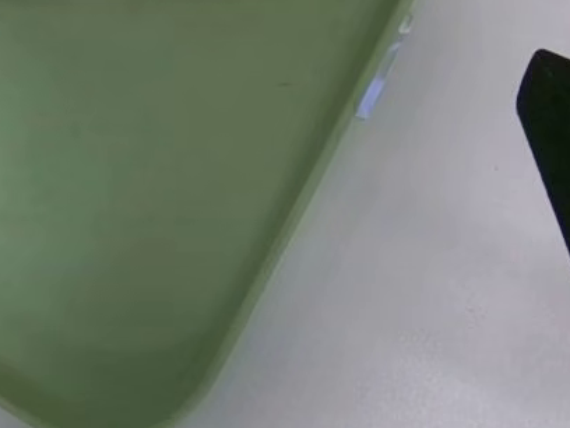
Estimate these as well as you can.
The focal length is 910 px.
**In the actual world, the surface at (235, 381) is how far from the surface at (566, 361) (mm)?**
82

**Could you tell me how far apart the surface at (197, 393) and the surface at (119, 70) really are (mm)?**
88

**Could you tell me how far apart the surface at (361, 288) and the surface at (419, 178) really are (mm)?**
32

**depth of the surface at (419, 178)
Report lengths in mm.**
246

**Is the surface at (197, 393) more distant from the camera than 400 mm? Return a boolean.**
False

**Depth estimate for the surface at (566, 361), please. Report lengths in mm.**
248

